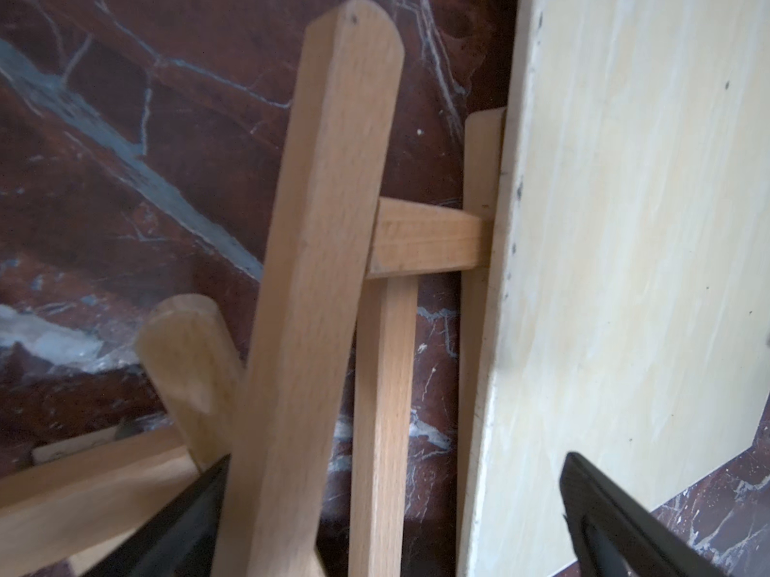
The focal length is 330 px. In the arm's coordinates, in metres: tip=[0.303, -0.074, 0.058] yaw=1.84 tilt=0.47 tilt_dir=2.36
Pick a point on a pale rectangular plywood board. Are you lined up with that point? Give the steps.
Pale rectangular plywood board: pixel (686, 107)
Spot straight below the gripper: (378, 426)
Offset right in the picture ≈ 0.124 m
Offset up in the picture ≈ 0.103 m
Picture right, in the arm's axes = (cos(yaw), sin(yaw)) = (cos(1.84), sin(1.84)) = (-0.266, 0.964)
Picture up, in the arm's axes = (-sin(yaw), cos(yaw)) = (-0.964, -0.266)
Move = offset right · picture right + offset up · picture up = 0.124 · (-0.266, 0.964) + 0.103 · (-0.964, -0.266) = (-0.132, 0.092) m
Target = tip + move = (0.303, -0.074) + (-0.132, 0.092) = (0.171, 0.018) m
Distance to move = √((-0.132)² + 0.092²) = 0.161 m
Lined up (within 0.02 m)? 0.161 ≥ 0.02, so no
